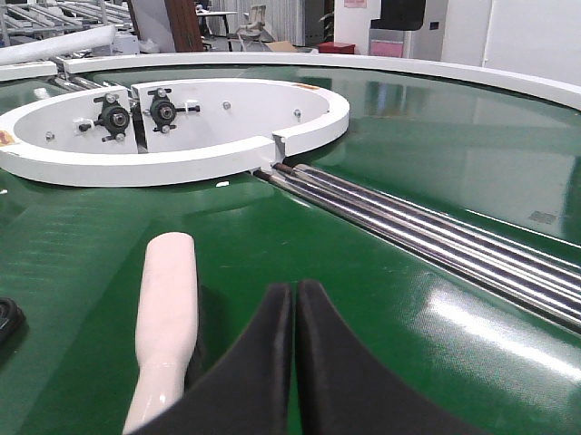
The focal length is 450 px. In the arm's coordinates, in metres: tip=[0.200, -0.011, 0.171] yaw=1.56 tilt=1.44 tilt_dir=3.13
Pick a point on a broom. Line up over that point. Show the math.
Broom: at (166, 313)
Where the gripper would land: below the image
Offset right in the image ≈ -0.075 m
Offset up in the image ≈ 0.123 m
Image right, in the arm's axes = (cos(yaw), sin(yaw)) = (cos(1.56), sin(1.56)) = (0.011, 1.000)
Image up, in the arm's axes = (-sin(yaw), cos(yaw)) = (-1.000, 0.011)
Move = offset right × image right + offset up × image up = -0.075 × (0.011, 1.000) + 0.123 × (-1.000, 0.011) = (-0.124, -0.074) m
Target = tip + move = (0.200, -0.011) + (-0.124, -0.074) = (0.076, -0.085) m
Distance to move = √((-0.124)² + (-0.074)²) = 0.144 m
Lined up before moving (within 0.02 m)? 0.144 ≥ 0.02, so no
